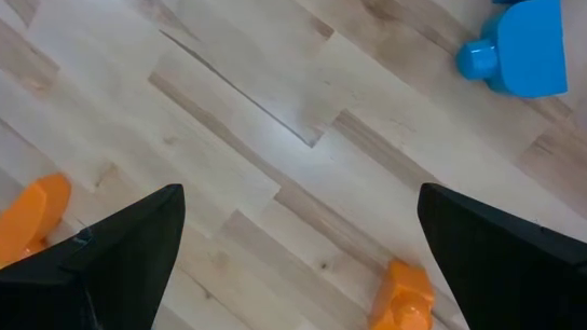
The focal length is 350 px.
(1) Spin the picture a full turn in its own plane. Which side of the blue block at <514, 58> is the small orange block at <404, 301> on then, right or left?
Solution: left
(2) If the gripper moves left in the camera's view, relative to the small orange block at <404, 301> is it heading toward it or away from it?
Solution: away from it
